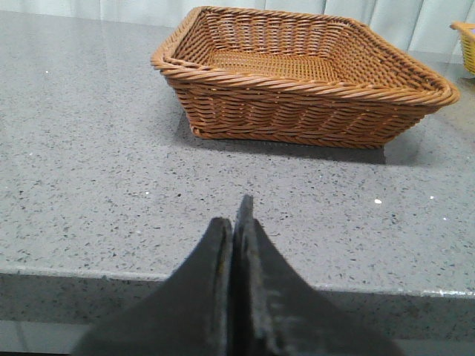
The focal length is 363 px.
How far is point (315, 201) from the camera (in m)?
0.250
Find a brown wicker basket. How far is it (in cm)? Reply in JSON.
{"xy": [297, 83], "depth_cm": 26.0}
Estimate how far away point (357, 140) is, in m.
0.312
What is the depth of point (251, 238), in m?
0.100
